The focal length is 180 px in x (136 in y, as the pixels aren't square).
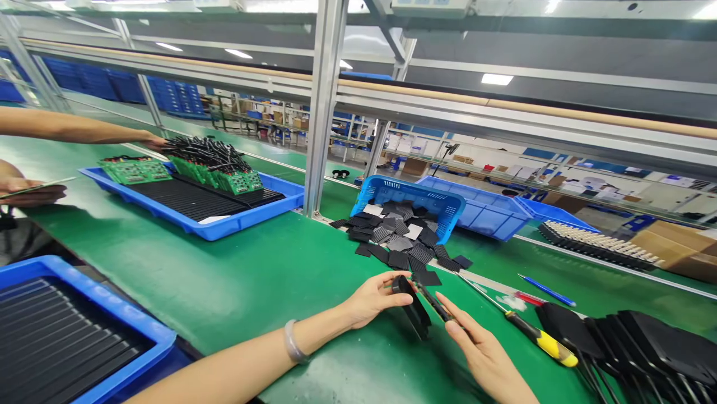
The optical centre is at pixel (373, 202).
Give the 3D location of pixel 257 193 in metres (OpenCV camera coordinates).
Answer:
(-0.437, -0.046, 0.673)

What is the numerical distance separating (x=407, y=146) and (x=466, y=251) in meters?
3.724

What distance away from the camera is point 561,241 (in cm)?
82.2

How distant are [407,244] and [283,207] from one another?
0.435 metres

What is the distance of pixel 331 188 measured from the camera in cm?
103.6

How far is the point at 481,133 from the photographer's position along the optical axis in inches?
25.85

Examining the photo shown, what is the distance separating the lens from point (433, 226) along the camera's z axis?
661 millimetres

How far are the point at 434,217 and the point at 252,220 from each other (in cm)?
59.9

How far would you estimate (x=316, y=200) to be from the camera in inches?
23.25

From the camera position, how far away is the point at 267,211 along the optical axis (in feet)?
1.775

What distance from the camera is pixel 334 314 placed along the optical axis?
262 millimetres

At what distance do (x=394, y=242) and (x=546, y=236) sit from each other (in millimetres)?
880

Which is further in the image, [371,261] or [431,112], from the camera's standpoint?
[371,261]

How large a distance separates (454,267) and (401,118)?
77.6 centimetres

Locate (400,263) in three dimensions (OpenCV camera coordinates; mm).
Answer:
(75, 216, 478)

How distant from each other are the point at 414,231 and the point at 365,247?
187mm

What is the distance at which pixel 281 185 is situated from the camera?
0.724 metres

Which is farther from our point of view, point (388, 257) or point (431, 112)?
point (388, 257)

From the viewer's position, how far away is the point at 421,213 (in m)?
0.698

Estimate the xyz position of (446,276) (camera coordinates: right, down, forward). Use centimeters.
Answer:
(19.7, 26.1, 47.7)
